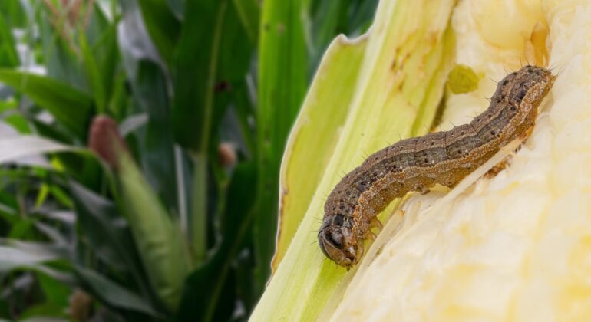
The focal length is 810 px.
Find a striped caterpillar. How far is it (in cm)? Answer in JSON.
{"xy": [428, 162], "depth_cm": 9.2}
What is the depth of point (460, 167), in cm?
9.0
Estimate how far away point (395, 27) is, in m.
0.086
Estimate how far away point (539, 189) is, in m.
0.064
